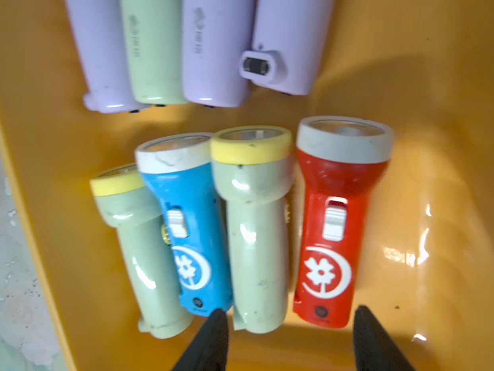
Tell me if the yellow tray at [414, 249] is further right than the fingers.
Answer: yes
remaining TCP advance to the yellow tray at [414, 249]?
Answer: 0.066 m
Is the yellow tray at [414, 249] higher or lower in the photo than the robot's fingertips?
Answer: higher
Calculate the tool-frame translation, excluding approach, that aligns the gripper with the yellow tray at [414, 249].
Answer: right by 0.080 m and down by 0.030 m
